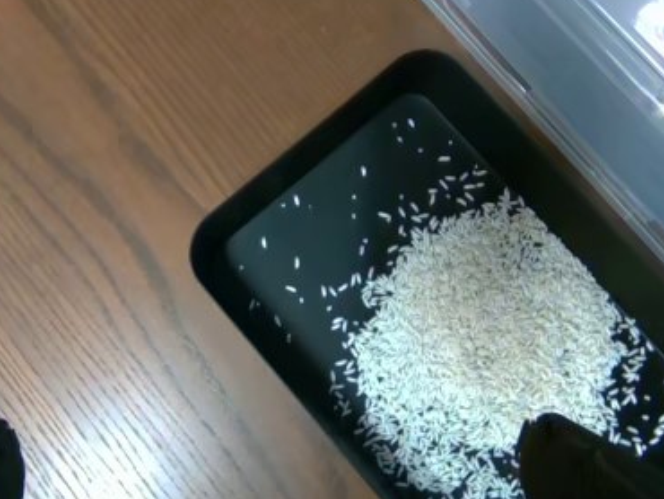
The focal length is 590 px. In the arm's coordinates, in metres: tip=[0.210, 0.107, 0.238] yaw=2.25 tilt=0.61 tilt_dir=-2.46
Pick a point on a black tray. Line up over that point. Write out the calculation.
Black tray: at (352, 171)
Going straight down, the gripper lands at: (264, 362)
Error right in the image ~ 0.052 m
Error up in the image ~ 0.114 m
Image right, in the arm's axes = (cos(yaw), sin(yaw)) = (cos(2.25), sin(2.25)) = (-0.628, 0.778)
Image up, in the arm's axes = (-sin(yaw), cos(yaw)) = (-0.778, -0.628)
Move = error right * image right + error up * image up = 0.052 * (-0.628, 0.778) + 0.114 * (-0.778, -0.628) = (-0.121, -0.031) m
Goal = tip + move = (0.210, 0.107) + (-0.121, -0.031) = (0.089, 0.076) m
Distance to move = sqrt((-0.121)**2 + (-0.031)**2) = 0.125 m
Lined up before moving (within 0.02 m)? 0.125 >= 0.02, so no
